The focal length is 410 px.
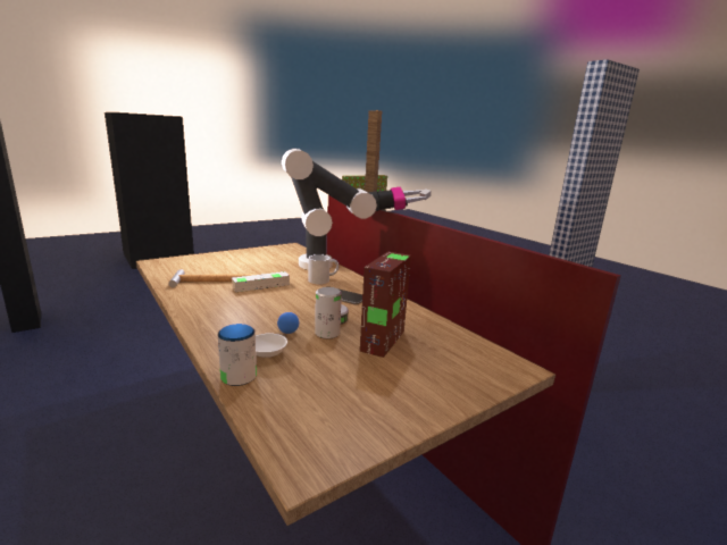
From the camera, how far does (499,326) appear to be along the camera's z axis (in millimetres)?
1287

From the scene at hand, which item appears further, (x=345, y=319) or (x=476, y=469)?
(x=476, y=469)

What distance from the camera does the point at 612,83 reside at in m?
1.721

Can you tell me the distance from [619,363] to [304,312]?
2.186m

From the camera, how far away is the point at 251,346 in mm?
847

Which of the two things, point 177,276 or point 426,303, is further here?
point 426,303

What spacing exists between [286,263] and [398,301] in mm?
747

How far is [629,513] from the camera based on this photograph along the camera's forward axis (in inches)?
58.18

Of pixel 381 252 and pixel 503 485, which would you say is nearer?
pixel 503 485

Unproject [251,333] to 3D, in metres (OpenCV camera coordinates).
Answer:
(-0.228, 0.124, 0.846)

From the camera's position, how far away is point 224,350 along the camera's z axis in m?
0.828

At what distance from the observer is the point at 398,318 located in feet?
3.452

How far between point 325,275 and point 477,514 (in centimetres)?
98.7

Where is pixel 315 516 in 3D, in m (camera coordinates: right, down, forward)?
(-0.163, 0.825, 1.404)

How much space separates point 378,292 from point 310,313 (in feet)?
1.089

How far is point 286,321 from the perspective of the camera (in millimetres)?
1056

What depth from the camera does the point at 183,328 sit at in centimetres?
108.4
